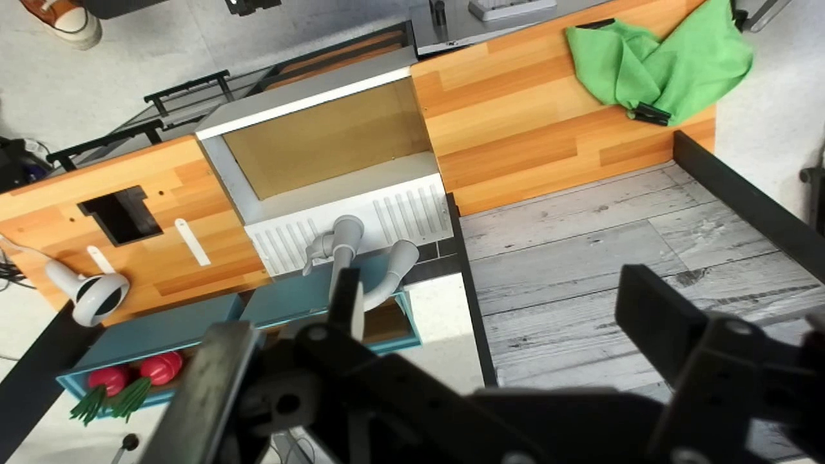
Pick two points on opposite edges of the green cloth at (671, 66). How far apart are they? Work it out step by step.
True span ≈ 22.5 cm
Edge pixels: (582, 84), (752, 50)
Span in pixels = √((752 − 582)² + (84 − 50)²) = 173 px
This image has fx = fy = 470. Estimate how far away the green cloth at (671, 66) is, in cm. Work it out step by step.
Depth = focal length × true span / span in pixels = 470 × 22.5 / 173 = 61.1 cm
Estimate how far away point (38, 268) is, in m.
0.821
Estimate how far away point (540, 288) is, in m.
0.594
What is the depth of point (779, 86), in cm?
124.7
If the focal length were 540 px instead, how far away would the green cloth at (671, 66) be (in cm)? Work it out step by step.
Depth = focal length × true span / span in pixels = 540 × 22.5 / 173 = 70.2 cm
